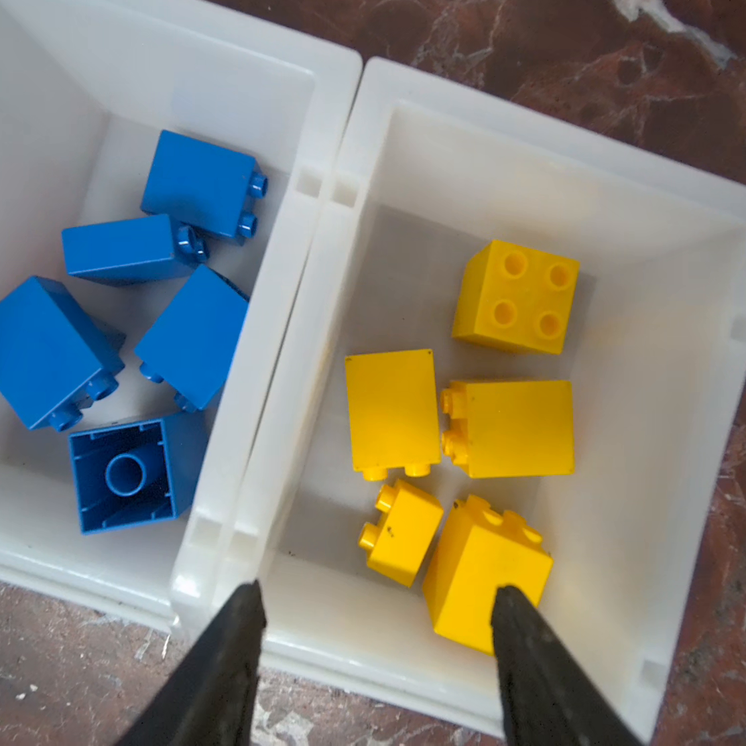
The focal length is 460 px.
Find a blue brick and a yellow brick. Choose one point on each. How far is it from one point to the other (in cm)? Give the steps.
Blue brick: at (46, 356), depth ~ 15.3 cm
Yellow brick: at (511, 437), depth ~ 16.4 cm
Gap across the image ~ 16.2 cm
Depth gap = 16.4 - 15.3 = 1.1 cm
Distance = sqrt(gap across the image**2 + depth gap**2) = sqrt(16.2**2 + 1.1**2) = 16.2 cm
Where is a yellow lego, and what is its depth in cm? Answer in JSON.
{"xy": [519, 283], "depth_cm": 15.7}
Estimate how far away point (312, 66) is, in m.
0.120
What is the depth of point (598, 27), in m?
0.203
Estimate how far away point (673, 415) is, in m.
0.128
